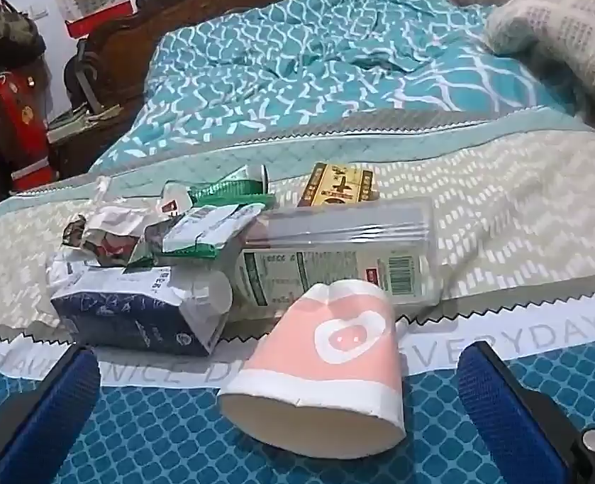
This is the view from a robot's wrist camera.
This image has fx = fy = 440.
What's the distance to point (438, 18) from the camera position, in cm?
Point (438, 18) sits about 153cm away.
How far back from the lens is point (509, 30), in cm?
Somewhere near 67cm.
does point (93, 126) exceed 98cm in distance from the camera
Yep
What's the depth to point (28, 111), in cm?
Close to 179cm.
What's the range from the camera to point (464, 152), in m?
0.49m, roughly.
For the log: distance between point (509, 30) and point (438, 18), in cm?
About 102cm, straight-line.
